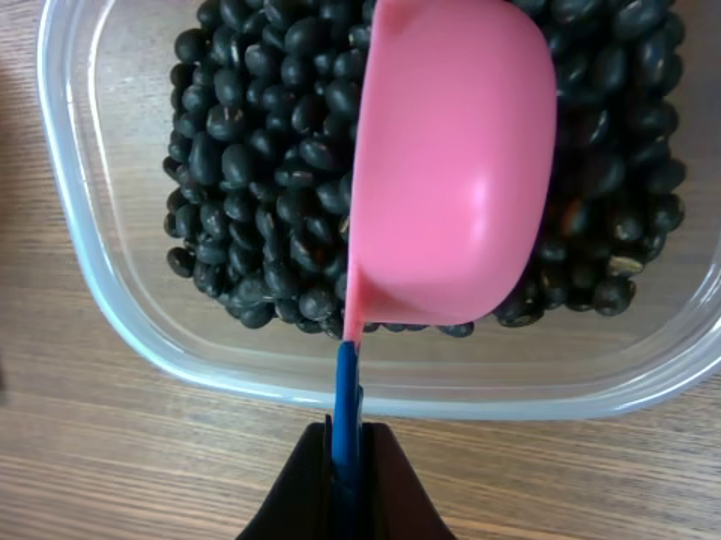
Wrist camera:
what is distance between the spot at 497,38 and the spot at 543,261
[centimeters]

5.5

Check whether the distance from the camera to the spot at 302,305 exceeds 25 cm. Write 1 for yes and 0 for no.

0

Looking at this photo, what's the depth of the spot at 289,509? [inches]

2.4

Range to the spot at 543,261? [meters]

0.121

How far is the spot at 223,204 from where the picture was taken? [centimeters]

12.9

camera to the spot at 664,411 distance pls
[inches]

6.8

